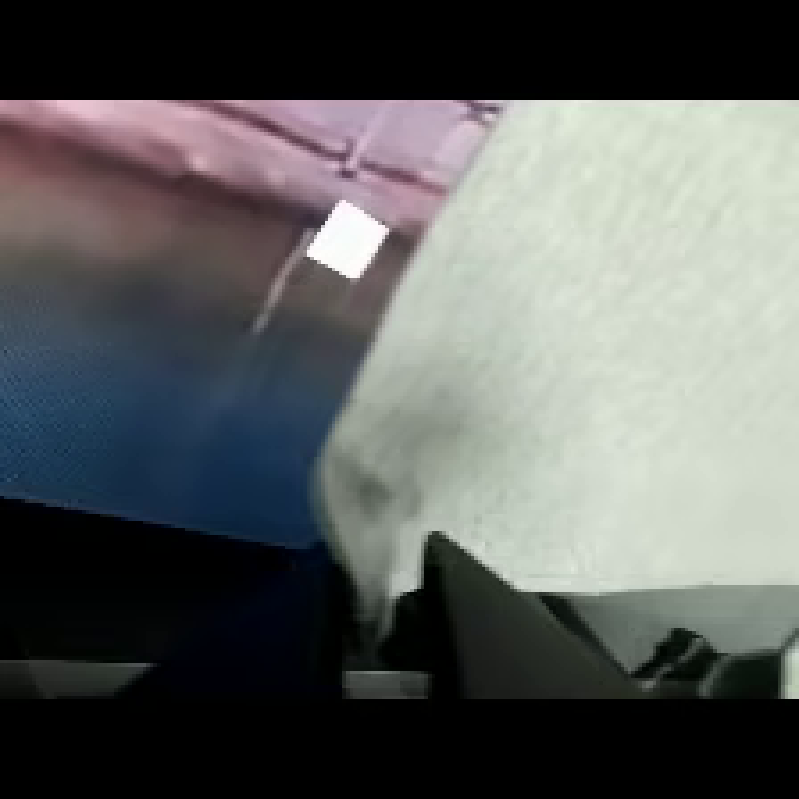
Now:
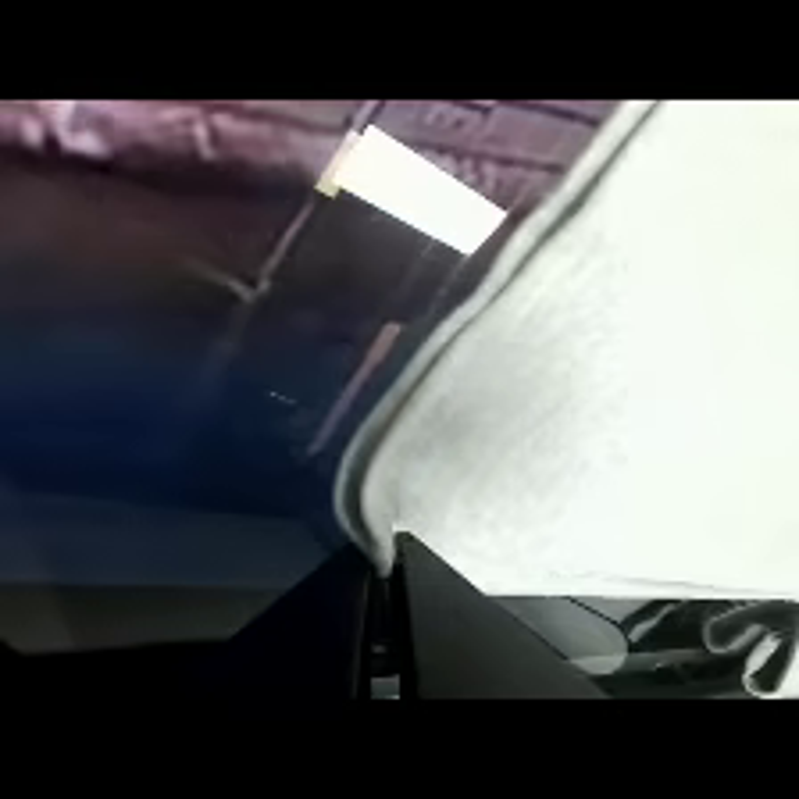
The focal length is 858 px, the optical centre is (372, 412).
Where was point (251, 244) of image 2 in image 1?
moved
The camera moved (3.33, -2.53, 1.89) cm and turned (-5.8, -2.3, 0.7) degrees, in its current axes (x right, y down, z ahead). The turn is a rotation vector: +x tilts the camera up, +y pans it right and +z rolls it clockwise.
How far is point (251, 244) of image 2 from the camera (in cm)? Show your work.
In image 1: it moved, so can't triangulate
Depth ≈ 13.0 cm
